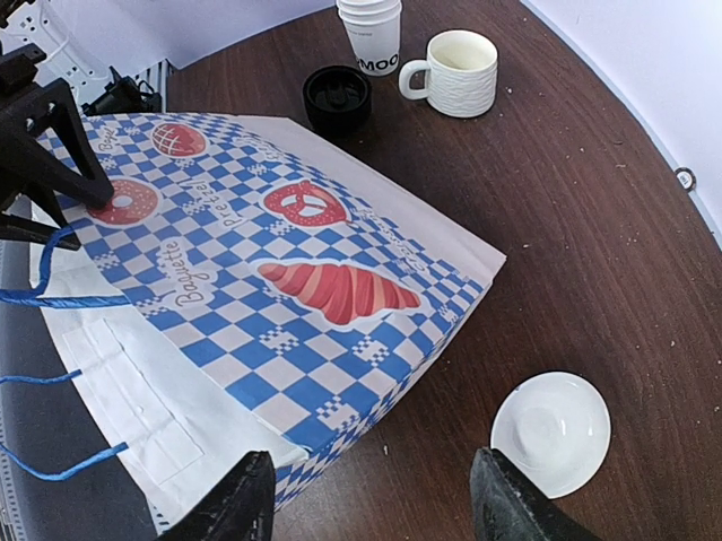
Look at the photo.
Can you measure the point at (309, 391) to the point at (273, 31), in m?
Straight line: 0.714m.
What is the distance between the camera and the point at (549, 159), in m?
Around 0.447m.
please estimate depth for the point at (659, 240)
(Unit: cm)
Somewhere near 38.8cm.
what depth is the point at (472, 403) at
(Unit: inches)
Looks like 14.5in.
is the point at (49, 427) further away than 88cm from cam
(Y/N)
N.
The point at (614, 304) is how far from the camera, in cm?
That's 37.5cm.
